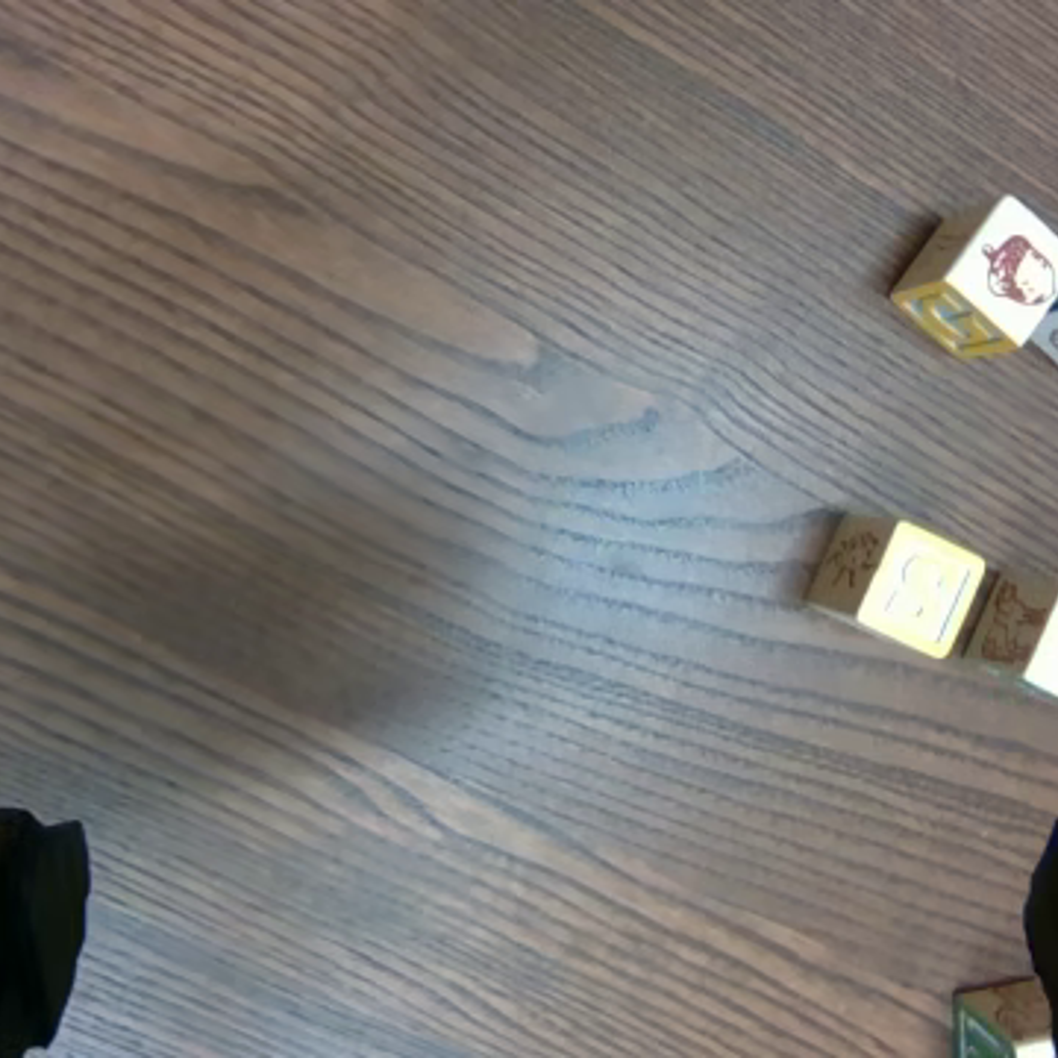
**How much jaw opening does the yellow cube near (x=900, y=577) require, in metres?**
0.042 m.

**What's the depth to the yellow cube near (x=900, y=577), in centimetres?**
26.0 cm.

